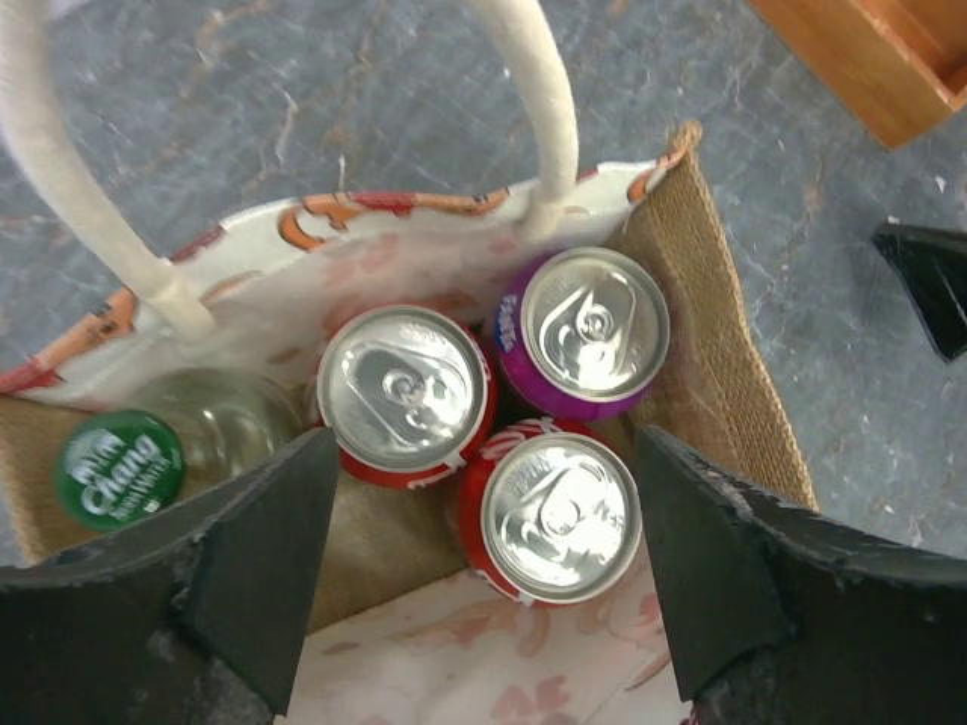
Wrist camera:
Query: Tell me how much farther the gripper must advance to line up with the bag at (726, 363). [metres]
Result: around 0.038 metres
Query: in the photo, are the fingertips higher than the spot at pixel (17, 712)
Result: yes
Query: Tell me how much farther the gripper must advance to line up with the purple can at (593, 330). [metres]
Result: around 0.057 metres
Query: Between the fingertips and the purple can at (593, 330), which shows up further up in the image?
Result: the purple can at (593, 330)
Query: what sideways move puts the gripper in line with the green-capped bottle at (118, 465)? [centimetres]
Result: 7.7 centimetres to the left
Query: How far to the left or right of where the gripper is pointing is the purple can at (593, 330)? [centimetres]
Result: 3.7 centimetres to the right
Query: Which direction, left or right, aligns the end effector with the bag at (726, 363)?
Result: right
